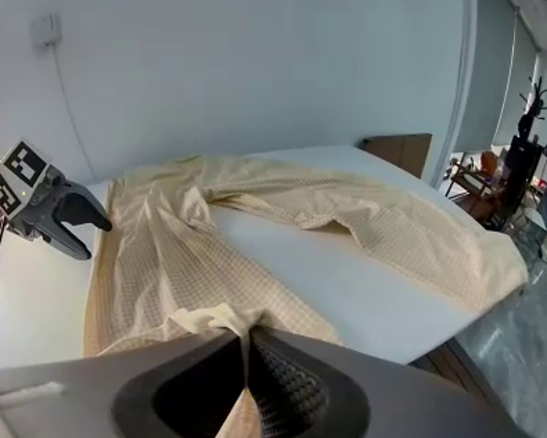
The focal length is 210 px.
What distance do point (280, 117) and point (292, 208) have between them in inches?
18.93

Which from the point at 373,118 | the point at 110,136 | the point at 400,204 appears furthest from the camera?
the point at 373,118

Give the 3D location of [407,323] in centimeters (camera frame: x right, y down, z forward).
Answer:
(14.6, 10.9, 19.3)

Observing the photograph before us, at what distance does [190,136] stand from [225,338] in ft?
2.15

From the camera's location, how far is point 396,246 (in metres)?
0.28

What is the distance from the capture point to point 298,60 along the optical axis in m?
0.61

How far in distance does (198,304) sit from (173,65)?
0.62m

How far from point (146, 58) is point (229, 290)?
634 millimetres

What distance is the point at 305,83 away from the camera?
2.186 feet

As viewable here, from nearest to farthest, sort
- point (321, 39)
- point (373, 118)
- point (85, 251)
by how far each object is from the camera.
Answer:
point (85, 251)
point (321, 39)
point (373, 118)

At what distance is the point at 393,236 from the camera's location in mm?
299

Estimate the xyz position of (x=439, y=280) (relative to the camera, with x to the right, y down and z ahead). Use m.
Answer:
(0.216, 0.077, 0.231)

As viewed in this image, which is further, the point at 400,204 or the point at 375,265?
the point at 400,204

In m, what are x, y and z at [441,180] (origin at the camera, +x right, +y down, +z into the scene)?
(1.293, -0.295, 1.404)

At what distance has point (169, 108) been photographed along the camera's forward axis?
53.3 cm

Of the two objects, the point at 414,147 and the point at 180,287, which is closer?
the point at 180,287

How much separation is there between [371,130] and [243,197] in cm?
82.5

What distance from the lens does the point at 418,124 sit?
101.5 cm

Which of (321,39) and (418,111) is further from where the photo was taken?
(418,111)

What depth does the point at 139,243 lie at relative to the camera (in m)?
0.28

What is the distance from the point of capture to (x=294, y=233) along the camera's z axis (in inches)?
12.35

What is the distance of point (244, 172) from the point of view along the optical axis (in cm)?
47.5

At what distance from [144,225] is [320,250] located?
0.937 feet
